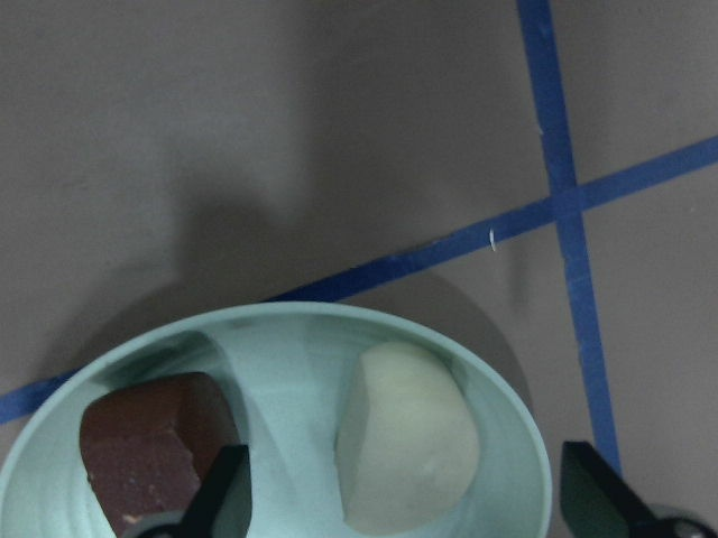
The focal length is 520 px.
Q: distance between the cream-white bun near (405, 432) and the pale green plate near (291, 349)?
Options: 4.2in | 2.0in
2.0in
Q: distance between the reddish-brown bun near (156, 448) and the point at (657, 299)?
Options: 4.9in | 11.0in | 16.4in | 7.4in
7.4in
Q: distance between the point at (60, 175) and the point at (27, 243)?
1.0in
